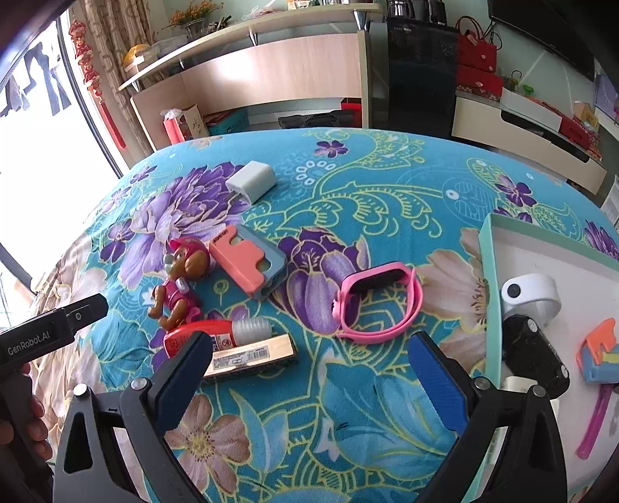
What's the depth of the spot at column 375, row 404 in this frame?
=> 118mm.
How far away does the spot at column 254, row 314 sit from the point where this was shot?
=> 167mm.
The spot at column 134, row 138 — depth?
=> 1005mm.
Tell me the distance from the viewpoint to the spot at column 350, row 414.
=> 117mm.
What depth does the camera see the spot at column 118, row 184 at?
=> 367mm.
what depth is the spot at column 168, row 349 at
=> 133mm.
